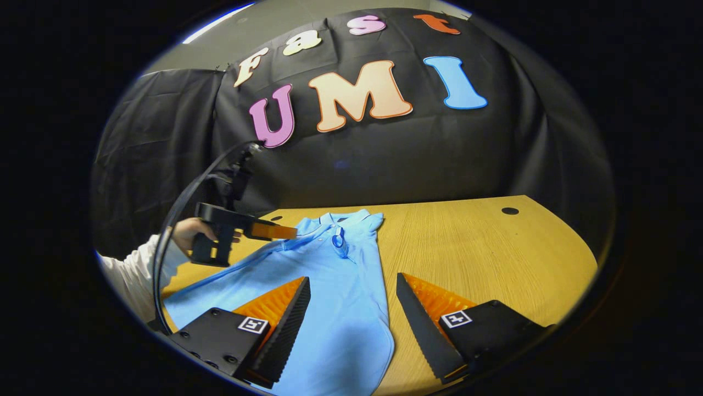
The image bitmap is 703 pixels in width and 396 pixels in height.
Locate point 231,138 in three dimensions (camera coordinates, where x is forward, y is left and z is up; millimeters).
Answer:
(740, 670, 402)

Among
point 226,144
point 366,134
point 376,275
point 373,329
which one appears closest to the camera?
point 373,329

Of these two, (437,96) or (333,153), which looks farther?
(333,153)

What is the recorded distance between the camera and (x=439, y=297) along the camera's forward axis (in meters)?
0.093

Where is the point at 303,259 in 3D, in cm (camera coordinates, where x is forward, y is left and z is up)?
(33.9, 10.1, -13.6)

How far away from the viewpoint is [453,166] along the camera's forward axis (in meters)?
0.510

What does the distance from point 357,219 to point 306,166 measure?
0.366 meters

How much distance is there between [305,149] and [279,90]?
1.189 ft

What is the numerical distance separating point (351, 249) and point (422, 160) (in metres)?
0.416

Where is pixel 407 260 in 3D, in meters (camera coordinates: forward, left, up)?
(0.281, -0.096, -0.114)

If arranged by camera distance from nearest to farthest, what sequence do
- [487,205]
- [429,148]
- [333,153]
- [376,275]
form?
[376,275] < [487,205] < [429,148] < [333,153]

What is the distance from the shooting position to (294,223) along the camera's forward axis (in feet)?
1.965

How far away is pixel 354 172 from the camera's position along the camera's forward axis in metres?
0.654

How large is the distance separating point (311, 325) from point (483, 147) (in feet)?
2.258

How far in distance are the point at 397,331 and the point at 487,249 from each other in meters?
0.230

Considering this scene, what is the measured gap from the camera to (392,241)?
360 mm

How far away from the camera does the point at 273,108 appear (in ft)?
2.060

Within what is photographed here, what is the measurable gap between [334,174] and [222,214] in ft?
1.697

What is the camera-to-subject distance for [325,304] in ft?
0.681

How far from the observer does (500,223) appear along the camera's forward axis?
30.6 centimetres

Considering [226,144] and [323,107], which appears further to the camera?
[226,144]

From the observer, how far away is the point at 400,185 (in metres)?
0.610

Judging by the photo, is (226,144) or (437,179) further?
(226,144)
